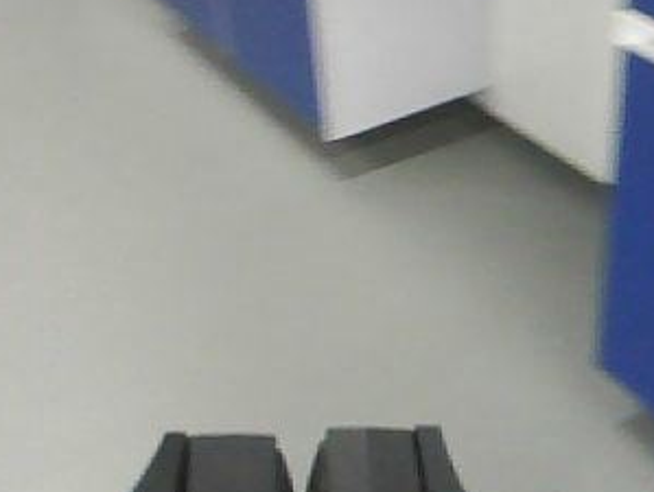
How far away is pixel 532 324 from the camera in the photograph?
1497mm

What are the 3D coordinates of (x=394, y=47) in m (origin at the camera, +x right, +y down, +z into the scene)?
(0.109, -0.319, 1.722)

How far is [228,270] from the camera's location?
1639mm

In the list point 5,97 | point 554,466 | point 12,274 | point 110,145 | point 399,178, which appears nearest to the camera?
point 554,466

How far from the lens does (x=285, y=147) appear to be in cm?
192.4

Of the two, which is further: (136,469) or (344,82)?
(344,82)

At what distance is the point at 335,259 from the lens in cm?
164.4

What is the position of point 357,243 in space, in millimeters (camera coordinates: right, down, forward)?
(48, -4, 1673)

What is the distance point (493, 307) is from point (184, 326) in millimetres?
439

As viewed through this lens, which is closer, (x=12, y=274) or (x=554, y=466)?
(x=554, y=466)

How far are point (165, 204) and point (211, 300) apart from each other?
11.00 inches

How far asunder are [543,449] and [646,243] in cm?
32.0

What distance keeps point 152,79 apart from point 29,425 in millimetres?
968

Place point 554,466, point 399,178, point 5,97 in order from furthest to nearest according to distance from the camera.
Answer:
point 5,97 > point 399,178 > point 554,466

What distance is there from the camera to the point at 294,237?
1699 mm

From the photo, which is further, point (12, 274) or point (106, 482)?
point (12, 274)

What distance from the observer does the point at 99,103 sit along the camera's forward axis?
2109mm

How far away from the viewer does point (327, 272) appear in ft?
5.312

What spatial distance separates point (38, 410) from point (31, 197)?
1.759 ft

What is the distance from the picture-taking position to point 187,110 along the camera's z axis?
81.03 inches

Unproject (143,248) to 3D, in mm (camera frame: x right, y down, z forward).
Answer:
(-290, 3, 1696)

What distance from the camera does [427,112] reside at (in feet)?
6.543
